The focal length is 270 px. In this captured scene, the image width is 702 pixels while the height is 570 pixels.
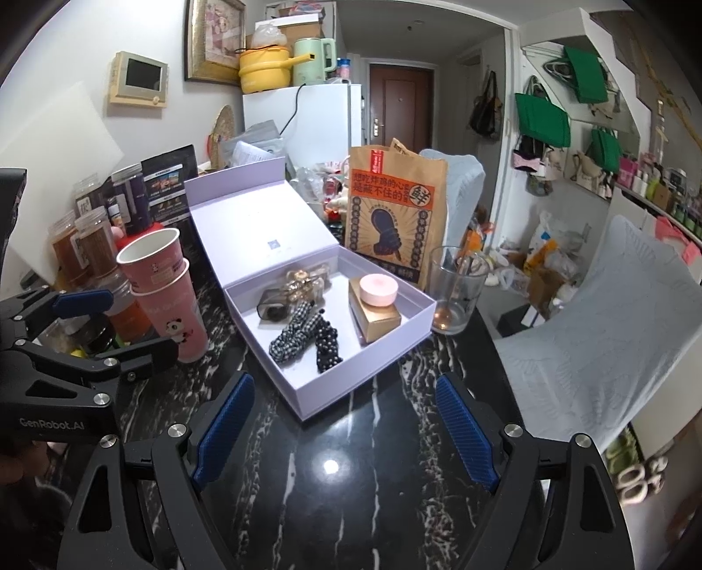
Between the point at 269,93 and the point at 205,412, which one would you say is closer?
the point at 205,412

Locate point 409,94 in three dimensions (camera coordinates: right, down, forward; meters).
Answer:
(0.890, -2.880, 2.911)

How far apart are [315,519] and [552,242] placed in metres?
2.113

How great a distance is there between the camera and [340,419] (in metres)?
0.277

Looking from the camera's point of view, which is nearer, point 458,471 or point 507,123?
point 458,471

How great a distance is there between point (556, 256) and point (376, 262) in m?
1.727

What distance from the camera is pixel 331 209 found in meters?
0.694

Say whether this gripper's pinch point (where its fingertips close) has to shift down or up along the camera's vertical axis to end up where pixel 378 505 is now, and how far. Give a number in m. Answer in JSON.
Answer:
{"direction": "down", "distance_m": 0.157}

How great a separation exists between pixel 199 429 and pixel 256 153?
707 mm

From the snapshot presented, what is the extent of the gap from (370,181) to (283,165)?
243 millimetres

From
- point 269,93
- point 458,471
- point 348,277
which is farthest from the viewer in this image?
point 269,93

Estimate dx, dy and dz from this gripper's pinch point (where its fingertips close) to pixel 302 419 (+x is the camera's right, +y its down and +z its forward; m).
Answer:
(-0.048, 0.096, 0.144)

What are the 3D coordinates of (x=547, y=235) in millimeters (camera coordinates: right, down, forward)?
(1493, -472, 1554)

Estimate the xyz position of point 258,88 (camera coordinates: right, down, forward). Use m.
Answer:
(-0.360, -0.873, 0.823)

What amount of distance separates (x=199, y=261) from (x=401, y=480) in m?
0.544

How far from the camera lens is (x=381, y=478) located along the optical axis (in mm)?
222

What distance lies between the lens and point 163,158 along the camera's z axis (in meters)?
0.386

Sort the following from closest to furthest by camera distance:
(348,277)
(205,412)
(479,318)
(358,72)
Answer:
(205,412) → (479,318) → (348,277) → (358,72)

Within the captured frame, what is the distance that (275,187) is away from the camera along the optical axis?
0.527 metres

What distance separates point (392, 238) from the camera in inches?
16.70

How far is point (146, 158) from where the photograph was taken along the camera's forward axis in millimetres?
516

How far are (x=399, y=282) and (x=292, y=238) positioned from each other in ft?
0.662

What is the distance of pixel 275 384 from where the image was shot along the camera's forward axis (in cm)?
31.4

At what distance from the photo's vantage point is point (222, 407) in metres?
0.088

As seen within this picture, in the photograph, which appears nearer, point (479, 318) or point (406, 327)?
point (406, 327)

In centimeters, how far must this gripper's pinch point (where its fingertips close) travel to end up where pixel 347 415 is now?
17.8

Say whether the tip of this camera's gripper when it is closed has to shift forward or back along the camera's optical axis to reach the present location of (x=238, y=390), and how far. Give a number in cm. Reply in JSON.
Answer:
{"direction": "back", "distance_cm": 2.9}
